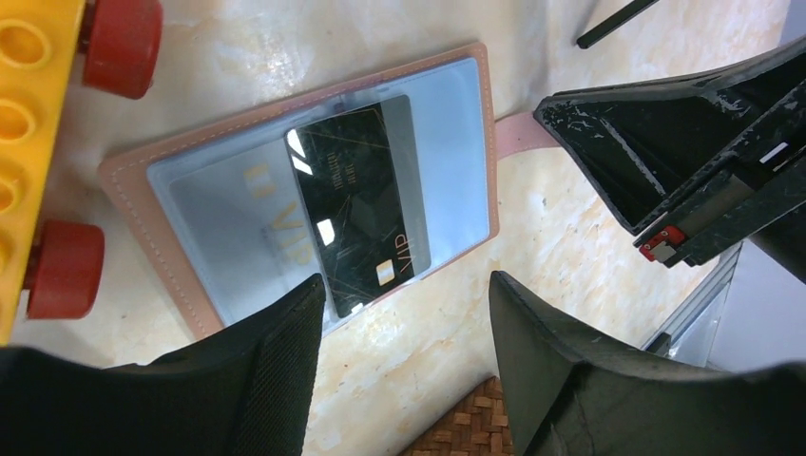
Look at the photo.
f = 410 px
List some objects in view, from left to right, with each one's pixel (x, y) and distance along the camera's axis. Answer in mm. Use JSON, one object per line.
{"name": "yellow toy block vehicle", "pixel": [40, 40], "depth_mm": 85}
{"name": "black VIP card", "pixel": [343, 163], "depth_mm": 157}
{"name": "pink card holder", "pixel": [374, 184], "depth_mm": 168}
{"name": "brown woven basket", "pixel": [478, 425], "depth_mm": 272}

